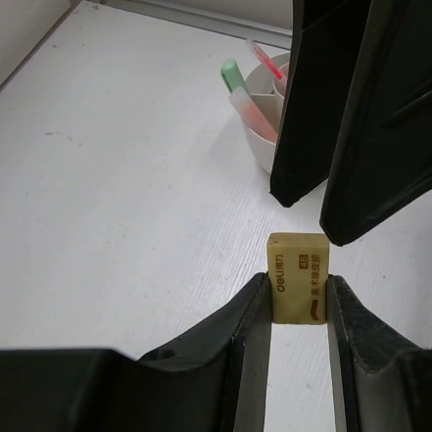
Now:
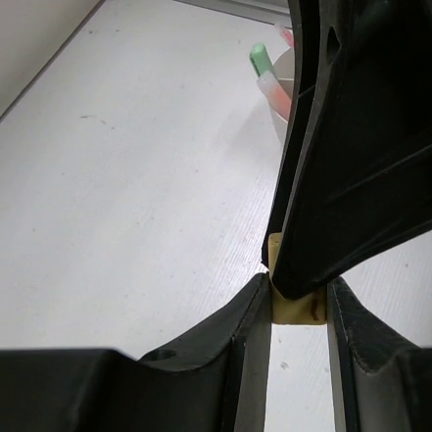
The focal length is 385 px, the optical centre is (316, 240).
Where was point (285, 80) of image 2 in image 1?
[257, 96]
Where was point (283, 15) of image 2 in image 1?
[255, 29]
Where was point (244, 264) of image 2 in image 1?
[221, 280]
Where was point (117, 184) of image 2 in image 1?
[85, 203]
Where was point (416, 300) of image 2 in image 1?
[395, 311]
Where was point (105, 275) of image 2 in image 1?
[75, 298]
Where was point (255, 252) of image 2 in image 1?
[232, 268]
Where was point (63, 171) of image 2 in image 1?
[27, 191]
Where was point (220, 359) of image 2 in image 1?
on the gripper
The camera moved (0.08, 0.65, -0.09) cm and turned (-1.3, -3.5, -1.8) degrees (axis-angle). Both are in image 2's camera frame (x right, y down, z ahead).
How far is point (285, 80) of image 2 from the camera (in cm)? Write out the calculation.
Same point in image 1: (257, 96)
Lens distortion: small
With the camera's turn undone = (257, 96) rotated by (1.3, 3.5, 1.8) degrees = (285, 86)
Parallax in y = 86 − 80 = 6 px, too small to triangulate
Depth ≈ 43.1 cm
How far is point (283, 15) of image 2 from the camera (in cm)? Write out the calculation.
Same point in image 1: (255, 29)
Lens distortion: small
With the camera's turn undone = (255, 29) rotated by (1.3, 3.5, 1.8) degrees = (285, 18)
Parallax in y = 18 − 15 = 3 px, too small to triangulate
Depth ≈ 62.6 cm
